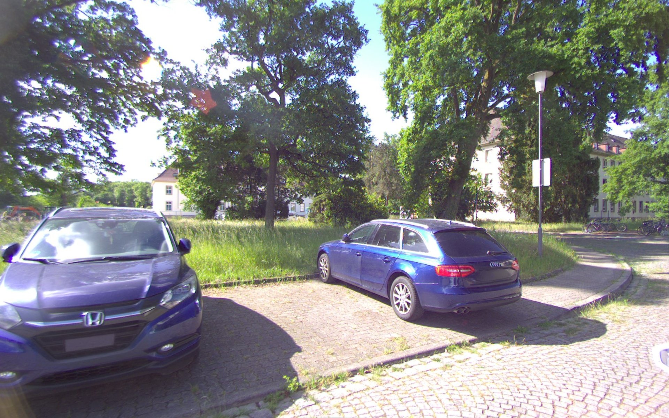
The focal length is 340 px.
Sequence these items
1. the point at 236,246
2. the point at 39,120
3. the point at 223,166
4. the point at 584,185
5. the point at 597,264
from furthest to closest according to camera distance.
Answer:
the point at 223,166 > the point at 584,185 > the point at 39,120 > the point at 597,264 > the point at 236,246

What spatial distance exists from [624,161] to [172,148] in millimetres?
57472

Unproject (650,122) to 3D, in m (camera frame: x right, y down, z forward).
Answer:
(36.74, -10.05, 40.19)

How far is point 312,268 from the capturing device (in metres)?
8.31

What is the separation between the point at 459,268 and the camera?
4.57m

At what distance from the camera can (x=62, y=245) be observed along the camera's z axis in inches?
202

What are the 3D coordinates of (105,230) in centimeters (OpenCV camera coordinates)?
(-273, 22, 403)

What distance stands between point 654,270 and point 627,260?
224 cm

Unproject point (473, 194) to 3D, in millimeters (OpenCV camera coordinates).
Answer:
(16285, -1921, 41092)

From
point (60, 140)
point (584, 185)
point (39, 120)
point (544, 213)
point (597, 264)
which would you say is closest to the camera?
point (597, 264)

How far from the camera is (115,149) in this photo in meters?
25.3

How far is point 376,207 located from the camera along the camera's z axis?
28415 mm

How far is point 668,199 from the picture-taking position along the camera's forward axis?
4706 cm

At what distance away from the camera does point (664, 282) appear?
292 inches

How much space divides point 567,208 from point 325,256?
41219 millimetres

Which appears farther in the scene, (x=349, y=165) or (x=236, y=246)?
(x=349, y=165)

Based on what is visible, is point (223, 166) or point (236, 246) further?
point (223, 166)

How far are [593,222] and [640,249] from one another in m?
18.0

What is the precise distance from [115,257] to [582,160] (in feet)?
135

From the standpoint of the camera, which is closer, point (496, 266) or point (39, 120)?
point (496, 266)

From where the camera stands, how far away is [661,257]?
1108 centimetres

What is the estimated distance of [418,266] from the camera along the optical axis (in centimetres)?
483

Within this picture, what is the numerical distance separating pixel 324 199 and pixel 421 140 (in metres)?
11.5
